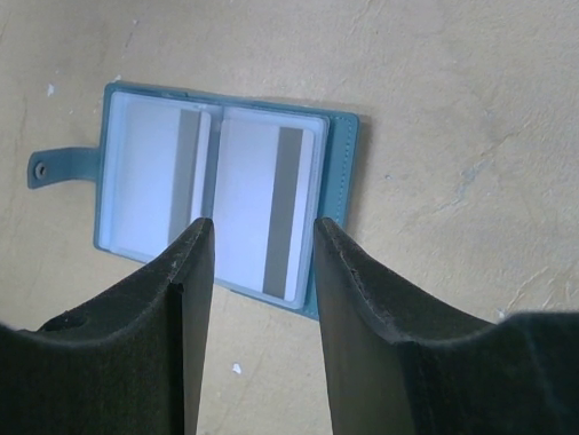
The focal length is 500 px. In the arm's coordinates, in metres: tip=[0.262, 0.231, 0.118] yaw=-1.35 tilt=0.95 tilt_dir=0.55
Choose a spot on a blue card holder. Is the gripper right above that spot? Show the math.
Blue card holder: pixel (243, 161)
Where the gripper would land: (348, 203)
Offset right in the image ≈ -0.054 m
Offset up in the image ≈ 0.020 m
Image right, in the arm's axes = (cos(yaw), sin(yaw)) = (cos(-1.35), sin(-1.35)) = (0.219, -0.976)
Image up, in the arm's axes = (-sin(yaw), cos(yaw)) = (0.976, 0.219)
Move = offset right × image right + offset up × image up = -0.054 × (0.219, -0.976) + 0.020 × (0.976, 0.219) = (0.008, 0.057) m
Goal = tip + move = (0.262, 0.231) + (0.008, 0.057) = (0.270, 0.288) m
Distance to move = √(0.008² + 0.057²) = 0.058 m
Lined up (within 0.02 m)? 0.058 ≥ 0.02, so no
